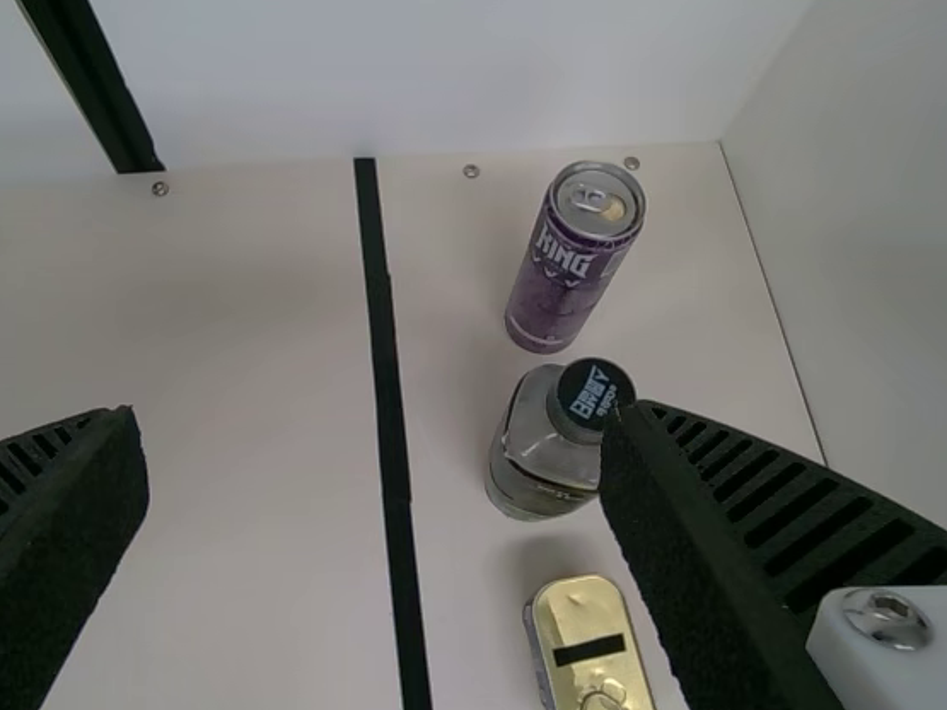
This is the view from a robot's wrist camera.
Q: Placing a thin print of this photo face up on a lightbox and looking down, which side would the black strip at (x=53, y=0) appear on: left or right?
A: Left
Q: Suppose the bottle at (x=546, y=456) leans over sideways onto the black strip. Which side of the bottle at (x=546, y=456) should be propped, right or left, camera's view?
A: Left
